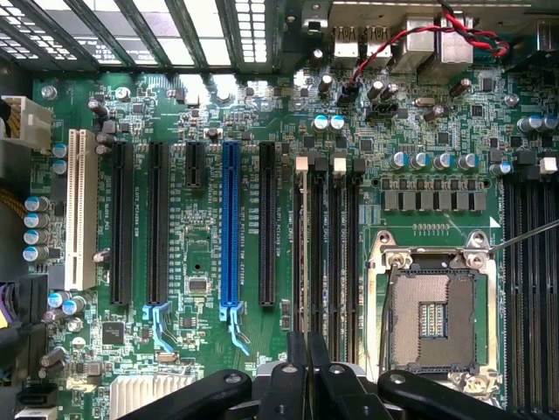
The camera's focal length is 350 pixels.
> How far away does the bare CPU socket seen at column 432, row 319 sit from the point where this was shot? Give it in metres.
Estimated at 0.197 m.
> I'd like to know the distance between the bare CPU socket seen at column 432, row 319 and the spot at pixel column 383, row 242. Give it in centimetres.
Close to 5.3 cm.
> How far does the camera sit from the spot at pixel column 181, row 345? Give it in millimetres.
I'd say 195 mm.
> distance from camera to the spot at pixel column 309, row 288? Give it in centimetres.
That's 19.6 cm.
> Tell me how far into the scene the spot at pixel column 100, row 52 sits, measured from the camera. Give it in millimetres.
181 mm.
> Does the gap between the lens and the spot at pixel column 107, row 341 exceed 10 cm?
Yes
